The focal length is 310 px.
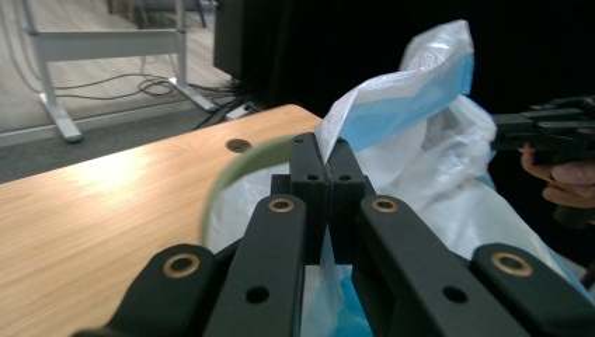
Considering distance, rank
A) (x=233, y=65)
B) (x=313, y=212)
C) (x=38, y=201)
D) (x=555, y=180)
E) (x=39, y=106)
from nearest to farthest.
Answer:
1. (x=313, y=212)
2. (x=555, y=180)
3. (x=38, y=201)
4. (x=39, y=106)
5. (x=233, y=65)

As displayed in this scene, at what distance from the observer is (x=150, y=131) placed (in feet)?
5.451

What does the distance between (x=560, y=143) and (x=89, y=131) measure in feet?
6.029

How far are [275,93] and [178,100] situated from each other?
0.682 meters

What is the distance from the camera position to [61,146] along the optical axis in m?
1.411

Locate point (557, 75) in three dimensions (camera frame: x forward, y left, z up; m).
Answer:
(0.948, -0.817, 0.293)

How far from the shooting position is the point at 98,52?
1.615 meters

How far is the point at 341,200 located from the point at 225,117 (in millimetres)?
1923

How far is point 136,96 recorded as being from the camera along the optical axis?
6.297 ft

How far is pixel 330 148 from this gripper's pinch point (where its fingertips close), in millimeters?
8

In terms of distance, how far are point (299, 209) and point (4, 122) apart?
1.975 m

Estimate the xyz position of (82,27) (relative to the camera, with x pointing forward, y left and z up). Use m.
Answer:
(2.687, 1.916, 1.257)

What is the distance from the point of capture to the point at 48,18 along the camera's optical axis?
8.811 ft

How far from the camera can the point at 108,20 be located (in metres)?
2.990

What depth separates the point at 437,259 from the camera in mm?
60

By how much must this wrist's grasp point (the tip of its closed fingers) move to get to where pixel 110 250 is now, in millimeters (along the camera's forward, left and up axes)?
(246, 223, -101)

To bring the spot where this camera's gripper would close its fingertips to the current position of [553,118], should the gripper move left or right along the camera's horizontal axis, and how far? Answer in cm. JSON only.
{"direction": "right", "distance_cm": 19.4}

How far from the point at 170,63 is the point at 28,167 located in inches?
55.03

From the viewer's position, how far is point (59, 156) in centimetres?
136.2

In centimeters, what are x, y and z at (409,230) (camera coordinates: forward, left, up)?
(6.7, -2.4, -1.4)

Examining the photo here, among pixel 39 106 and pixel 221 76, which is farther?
pixel 221 76

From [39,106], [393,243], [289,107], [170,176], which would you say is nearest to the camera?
[393,243]

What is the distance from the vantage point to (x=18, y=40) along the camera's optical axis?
212.2 centimetres

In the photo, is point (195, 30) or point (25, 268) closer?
point (25, 268)

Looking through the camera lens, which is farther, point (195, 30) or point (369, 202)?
point (195, 30)

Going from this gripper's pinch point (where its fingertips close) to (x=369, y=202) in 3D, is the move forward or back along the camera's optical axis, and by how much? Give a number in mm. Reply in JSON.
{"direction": "back", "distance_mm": 32}

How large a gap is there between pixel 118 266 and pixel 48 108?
167.7 cm
